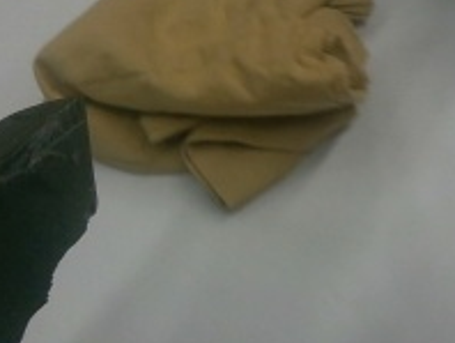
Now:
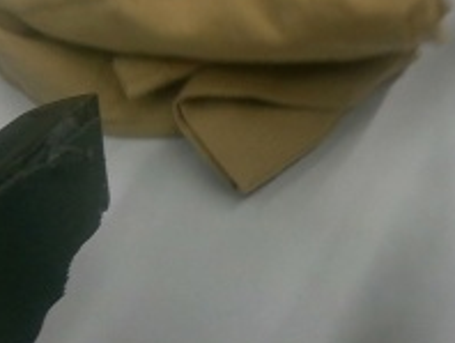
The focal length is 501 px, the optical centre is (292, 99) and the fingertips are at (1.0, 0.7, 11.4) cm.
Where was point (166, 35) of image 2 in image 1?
[179, 99]
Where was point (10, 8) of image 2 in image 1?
[71, 81]
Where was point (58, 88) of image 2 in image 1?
[102, 139]
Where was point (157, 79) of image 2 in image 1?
[170, 130]
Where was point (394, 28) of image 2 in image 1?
[323, 92]
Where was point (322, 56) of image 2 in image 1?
[282, 111]
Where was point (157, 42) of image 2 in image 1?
[172, 104]
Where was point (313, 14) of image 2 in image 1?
[273, 84]
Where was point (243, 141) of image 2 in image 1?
[230, 173]
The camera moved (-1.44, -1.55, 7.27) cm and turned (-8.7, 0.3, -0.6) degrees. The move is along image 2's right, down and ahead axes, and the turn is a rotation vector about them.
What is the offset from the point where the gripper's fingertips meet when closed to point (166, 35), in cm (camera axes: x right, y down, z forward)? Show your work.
In image 1: (179, 99)
Lens distortion: small
Without the rotation = (179, 99) rotated by (8.7, -0.3, 0.6) degrees = (175, 21)
Shift in y = 21 - 35 = -14 px
Pixels from centre = 21 - 99 = -78 px
Depth = (focal length * move down - pixels from centre * move ahead) / shift = (501 * (-1.55) - (-78) * 7.27) / (-14) = (-776.55 - (-567.06)) / (-14) = -209.49 / (-14) = 15.0 cm
Right of the camera = (x - centre x) * depth / focal length = (166 - 292) * 15.0 / 501 = -3.8 cm
Down from the camera = (y - centre y) * depth / focal length = (35 - 99) * 15.0 / 501 = -1.9 cm
Offset = (right, down, depth) - fingertips = (-3.8, -1.9, 15.0) - (1.0, 0.7, 11.4) = (-4.8, -2.6, 3.6) cm
If I closed now, would that point be between the fingertips? no
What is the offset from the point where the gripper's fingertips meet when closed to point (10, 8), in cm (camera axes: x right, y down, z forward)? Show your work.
In image 1: (71, 81)
Lens distortion: small
Without the rotation = (71, 81) rotated by (8.7, -0.3, 0.6) degrees = (65, 1)
Shift in x = 65 - 10 = 55 px
Pixels from centre = 65 - 292 = -227 px
Depth = (focal length * move right - pixels from centre * move ahead) / shift = (501 * (-1.44) - (-227) * 7.27) / 55 = (-721.44 - (-1650.29)) / 55 = 928.85 / 55 = 16.9 cm
Right of the camera = (x - centre x) * depth / focal length = (10 - 292) * 16.9 / 501 = -9.5 cm
Down from the camera = (y - centre y) * depth / focal length = (8 - 99) * 16.9 / 501 = -3.1 cm
Offset = (right, down, depth) - fingertips = (-9.5, -3.1, 16.9) - (1.0, 0.7, 11.4) = (-10.5, -3.8, 5.5) cm
If I closed now, would that point be between the fingertips? no
